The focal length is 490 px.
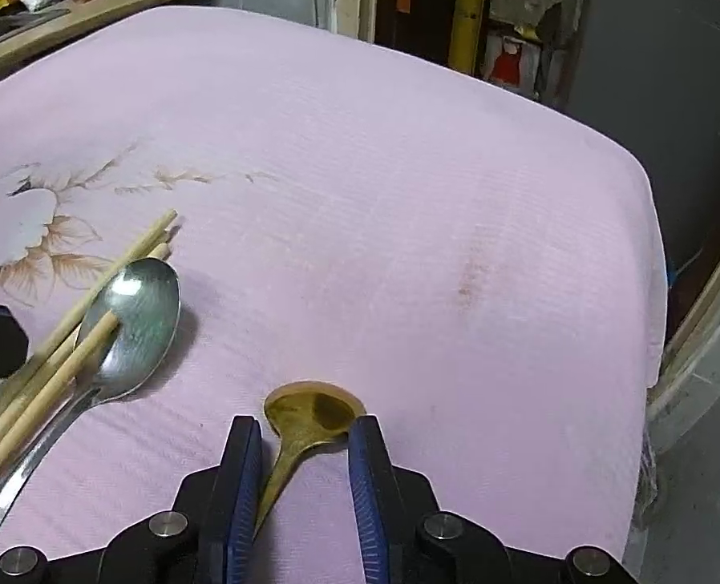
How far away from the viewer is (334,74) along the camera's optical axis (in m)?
0.295

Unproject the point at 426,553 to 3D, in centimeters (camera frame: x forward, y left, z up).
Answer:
(7.7, -1.3, -4.5)

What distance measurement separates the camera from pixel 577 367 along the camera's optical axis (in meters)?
0.149

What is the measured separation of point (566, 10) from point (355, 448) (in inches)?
52.37

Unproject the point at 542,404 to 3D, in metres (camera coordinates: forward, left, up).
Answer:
(0.137, -0.055, -0.033)

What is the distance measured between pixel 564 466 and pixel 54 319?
171mm

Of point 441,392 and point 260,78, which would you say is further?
point 260,78

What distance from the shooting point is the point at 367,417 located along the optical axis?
0.117 metres

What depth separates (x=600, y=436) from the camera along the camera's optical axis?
5.25 inches

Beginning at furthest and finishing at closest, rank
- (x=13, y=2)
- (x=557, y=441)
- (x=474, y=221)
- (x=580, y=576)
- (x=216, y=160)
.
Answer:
(x=13, y=2) > (x=216, y=160) > (x=474, y=221) > (x=557, y=441) > (x=580, y=576)

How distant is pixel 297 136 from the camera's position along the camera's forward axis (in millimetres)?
236

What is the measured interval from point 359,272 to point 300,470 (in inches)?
2.99

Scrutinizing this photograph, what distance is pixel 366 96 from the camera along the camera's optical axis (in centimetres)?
27.4

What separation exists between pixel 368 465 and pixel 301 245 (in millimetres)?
100

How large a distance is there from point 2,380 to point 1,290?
4.8 centimetres

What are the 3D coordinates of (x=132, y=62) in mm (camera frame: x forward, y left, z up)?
(306, 162, 172)

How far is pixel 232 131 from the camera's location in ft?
0.776

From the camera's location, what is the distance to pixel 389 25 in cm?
75.4

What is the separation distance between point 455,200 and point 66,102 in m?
0.254

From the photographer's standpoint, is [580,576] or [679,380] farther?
[679,380]

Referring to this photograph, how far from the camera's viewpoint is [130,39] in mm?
344

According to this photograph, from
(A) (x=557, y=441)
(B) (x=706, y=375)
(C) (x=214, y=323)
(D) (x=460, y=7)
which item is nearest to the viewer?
(A) (x=557, y=441)

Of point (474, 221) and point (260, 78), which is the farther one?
point (260, 78)
